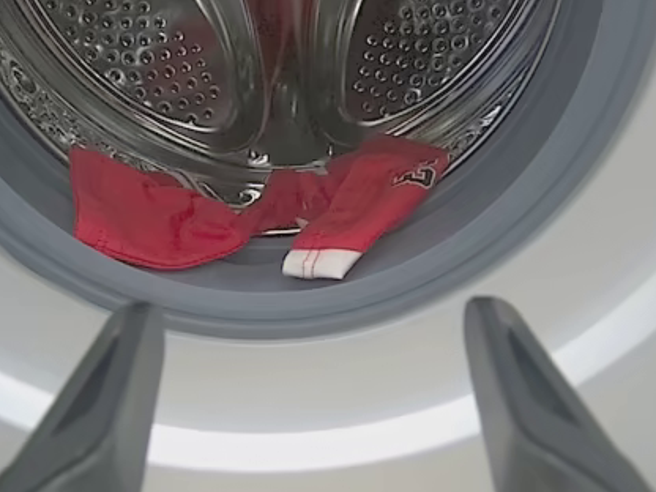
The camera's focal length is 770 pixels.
what is distance between the spot at pixel (125, 216) and the spot at pixel (500, 185)
Measure in centimeters. A rough figure will do. Tell me briefly. ~18 centimetres
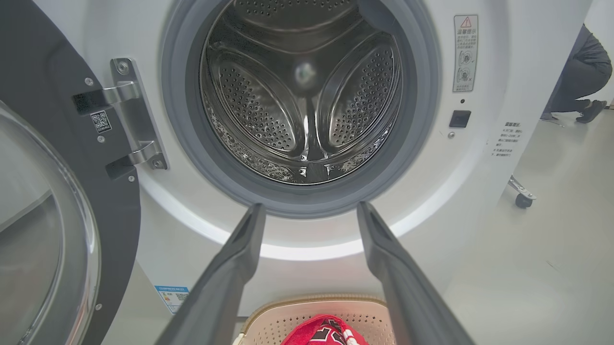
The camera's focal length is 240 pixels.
what is distance between the machine at (320, 278) and the spot at pixel (494, 26)
Measure in centimeters. A rough figure will do. Tell me briefly. ~41 centimetres
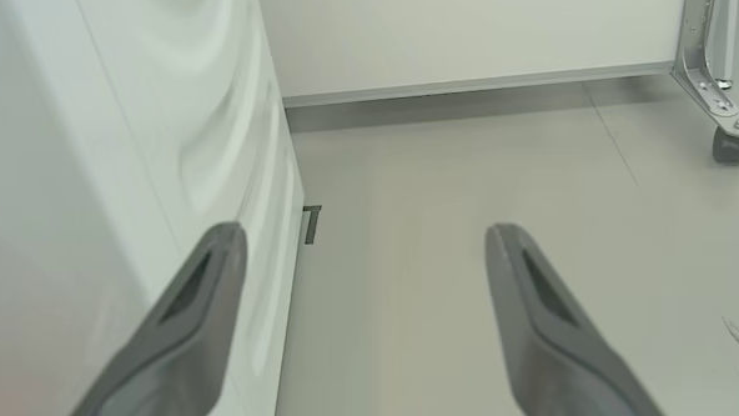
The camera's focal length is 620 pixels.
what is distance between the caster at (730, 144) and the spot at pixel (79, 336)
Measure in centimeters. A rough figure will do. Tell me briefly. ~81 centimetres
